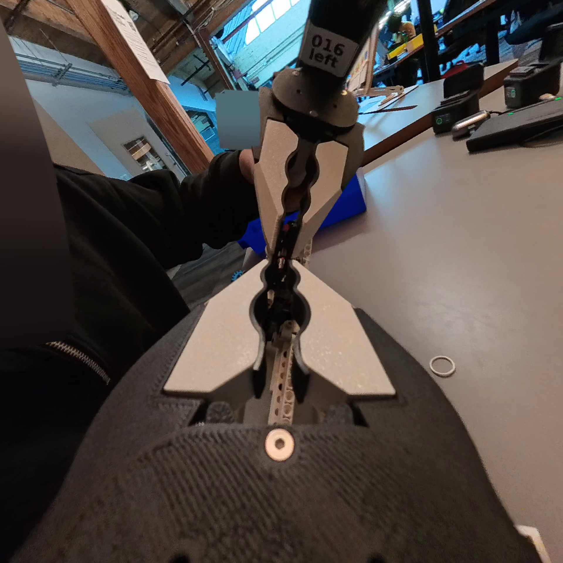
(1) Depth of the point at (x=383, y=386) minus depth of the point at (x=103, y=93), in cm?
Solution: -391.5 cm
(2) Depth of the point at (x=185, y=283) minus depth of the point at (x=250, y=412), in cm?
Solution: 305.3 cm
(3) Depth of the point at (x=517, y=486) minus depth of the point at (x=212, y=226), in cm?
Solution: -28.0 cm
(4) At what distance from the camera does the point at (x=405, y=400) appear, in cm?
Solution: 6.2 cm
